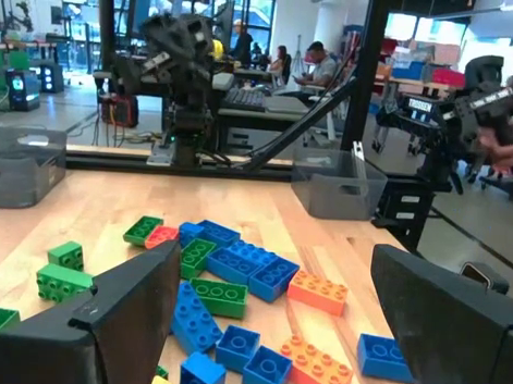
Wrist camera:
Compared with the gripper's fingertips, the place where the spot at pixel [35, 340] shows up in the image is lower.
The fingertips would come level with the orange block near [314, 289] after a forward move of 0.253m.
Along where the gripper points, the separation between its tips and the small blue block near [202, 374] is 0.113m.
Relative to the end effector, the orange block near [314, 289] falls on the right.
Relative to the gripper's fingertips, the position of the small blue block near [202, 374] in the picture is lower.
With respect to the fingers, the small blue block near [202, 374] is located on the left.
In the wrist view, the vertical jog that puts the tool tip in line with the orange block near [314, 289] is 0.183m down.
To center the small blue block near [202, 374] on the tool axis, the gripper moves 0.048m left and 0.165m down.
